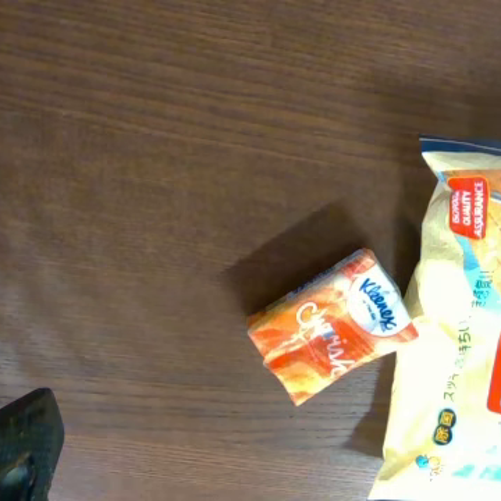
A grasp on the small orange packet at pixel column 338, row 322 requires a jaw opening of about 5 centimetres.
The z-distance from the camera to the small orange packet at pixel column 338, row 322 is 23 centimetres.
In real life, the small orange packet at pixel column 338, row 322 is about 8 centimetres long.
